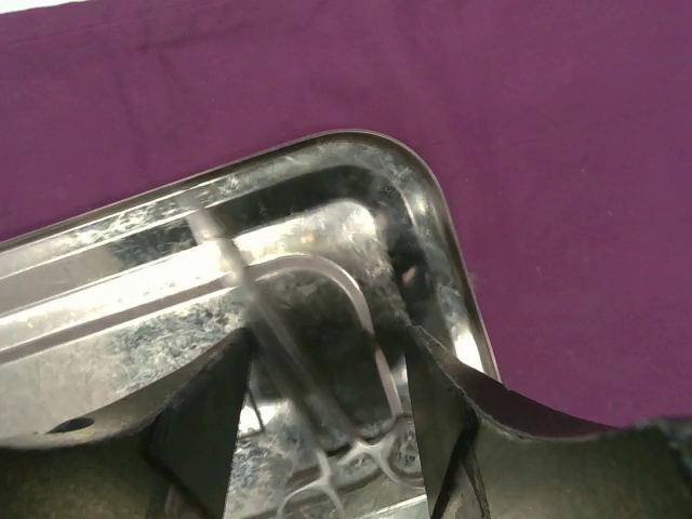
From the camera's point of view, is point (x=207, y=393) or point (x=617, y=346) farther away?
point (x=617, y=346)
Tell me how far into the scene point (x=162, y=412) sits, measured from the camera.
3.1 in
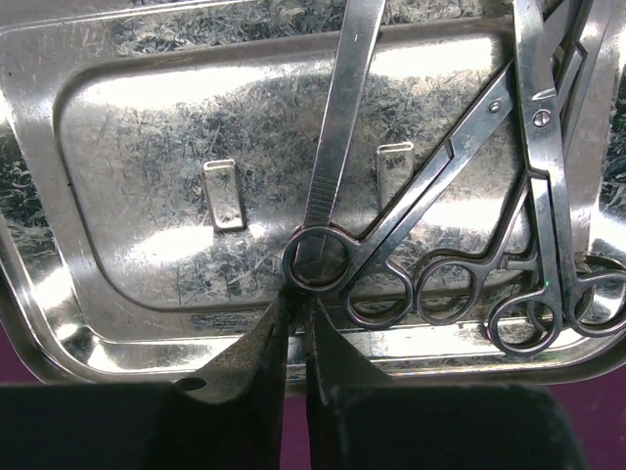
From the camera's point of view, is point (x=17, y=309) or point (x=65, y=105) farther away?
point (x=17, y=309)
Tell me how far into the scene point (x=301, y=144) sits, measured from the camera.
5.1 in
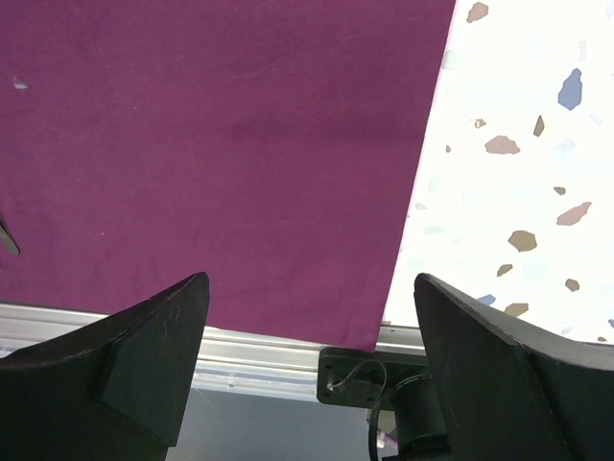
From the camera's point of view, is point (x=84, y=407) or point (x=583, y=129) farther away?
point (x=583, y=129)
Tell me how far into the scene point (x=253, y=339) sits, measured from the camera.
13.2 in
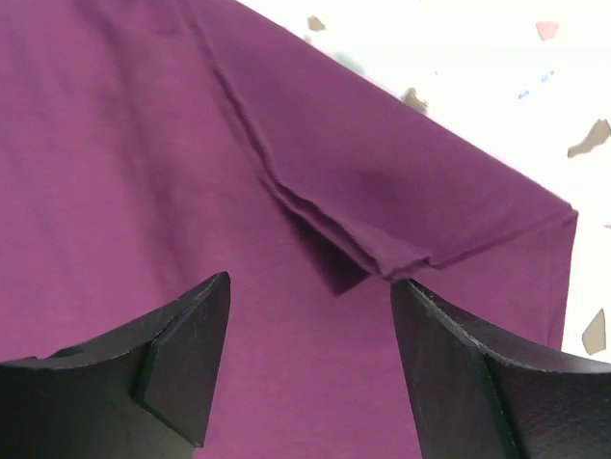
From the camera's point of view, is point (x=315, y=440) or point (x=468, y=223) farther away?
point (x=315, y=440)
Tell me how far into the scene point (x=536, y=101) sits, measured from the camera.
6.1 in
